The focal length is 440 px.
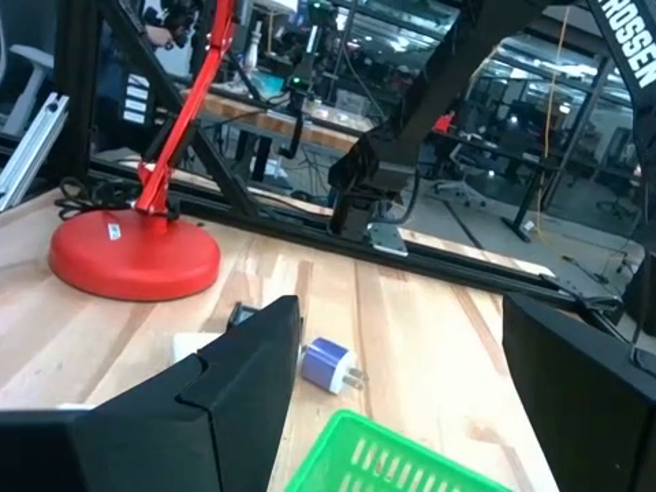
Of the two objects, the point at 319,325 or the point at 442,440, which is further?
the point at 319,325

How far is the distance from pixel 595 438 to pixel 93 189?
1.889ft

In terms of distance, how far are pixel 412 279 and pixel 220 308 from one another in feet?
0.908

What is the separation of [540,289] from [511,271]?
53mm

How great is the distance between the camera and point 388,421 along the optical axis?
1.101 ft

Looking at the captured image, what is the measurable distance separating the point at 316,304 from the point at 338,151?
1182mm

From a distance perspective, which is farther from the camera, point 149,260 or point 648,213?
point 149,260

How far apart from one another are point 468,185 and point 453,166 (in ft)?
0.871

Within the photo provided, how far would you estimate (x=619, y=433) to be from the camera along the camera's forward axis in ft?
0.202

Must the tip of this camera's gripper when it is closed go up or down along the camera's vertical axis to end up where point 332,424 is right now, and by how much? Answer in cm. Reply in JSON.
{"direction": "down", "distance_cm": 7.8}

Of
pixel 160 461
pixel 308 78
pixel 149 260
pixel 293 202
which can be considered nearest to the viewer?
pixel 160 461

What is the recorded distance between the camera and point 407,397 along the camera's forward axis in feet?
1.201

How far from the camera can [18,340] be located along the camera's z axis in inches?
12.63

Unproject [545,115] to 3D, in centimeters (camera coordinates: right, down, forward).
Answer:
(226.3, -135.5, 440.6)

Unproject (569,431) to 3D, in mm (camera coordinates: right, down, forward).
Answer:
(43, 33, 75)

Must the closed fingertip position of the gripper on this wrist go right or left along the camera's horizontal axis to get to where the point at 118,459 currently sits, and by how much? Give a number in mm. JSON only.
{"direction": "left", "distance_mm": 40}

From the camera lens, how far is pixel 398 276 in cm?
58.8

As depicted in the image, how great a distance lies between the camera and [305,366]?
35.0 centimetres

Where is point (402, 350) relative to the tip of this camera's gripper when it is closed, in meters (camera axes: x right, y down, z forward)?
(0.052, 0.084, 0.322)

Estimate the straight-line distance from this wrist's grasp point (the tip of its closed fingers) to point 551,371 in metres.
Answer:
0.036

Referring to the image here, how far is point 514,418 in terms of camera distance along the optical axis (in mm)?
373

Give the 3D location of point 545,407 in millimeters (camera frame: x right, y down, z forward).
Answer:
(42, 31, 82)

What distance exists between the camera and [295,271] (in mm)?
527

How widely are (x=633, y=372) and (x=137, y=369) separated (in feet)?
1.058

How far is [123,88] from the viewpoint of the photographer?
1.611 m

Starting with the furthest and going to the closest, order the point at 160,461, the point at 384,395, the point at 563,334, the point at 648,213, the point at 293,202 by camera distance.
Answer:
1. the point at 293,202
2. the point at 384,395
3. the point at 648,213
4. the point at 563,334
5. the point at 160,461

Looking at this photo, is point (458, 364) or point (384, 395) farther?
point (458, 364)
